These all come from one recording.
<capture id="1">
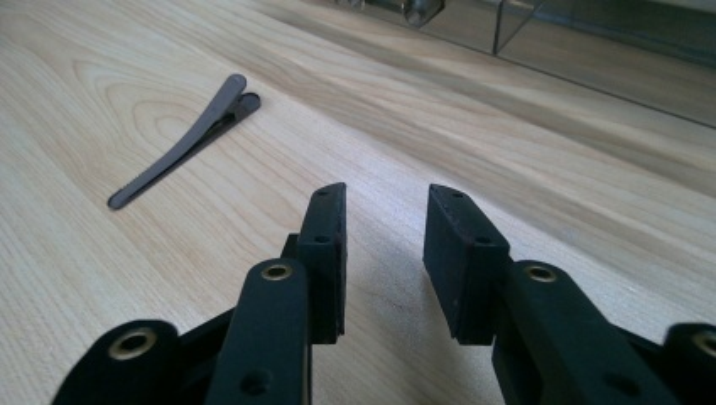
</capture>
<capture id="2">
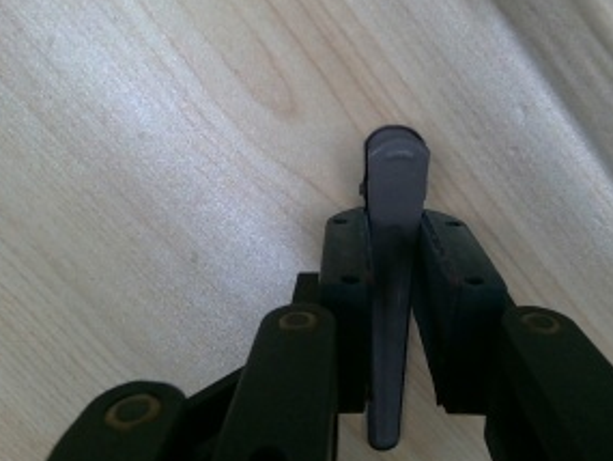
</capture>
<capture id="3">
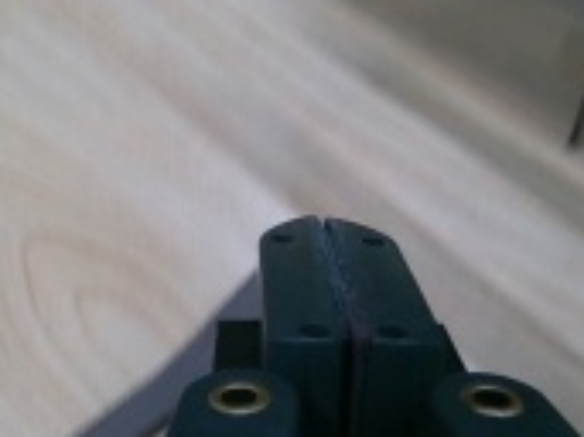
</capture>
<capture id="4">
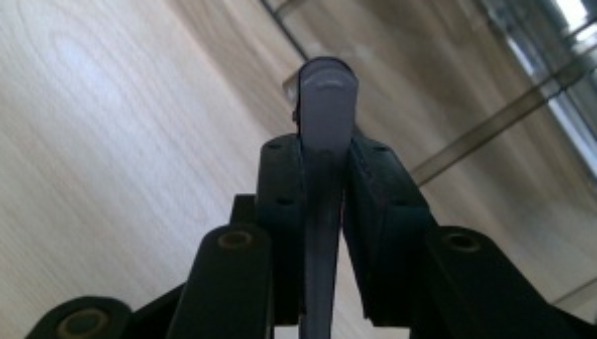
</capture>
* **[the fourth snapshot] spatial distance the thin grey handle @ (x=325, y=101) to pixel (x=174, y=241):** 5.3 inches
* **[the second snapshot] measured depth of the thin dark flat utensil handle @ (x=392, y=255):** 3.6 inches
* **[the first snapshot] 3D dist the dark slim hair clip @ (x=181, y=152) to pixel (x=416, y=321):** 4.8 inches
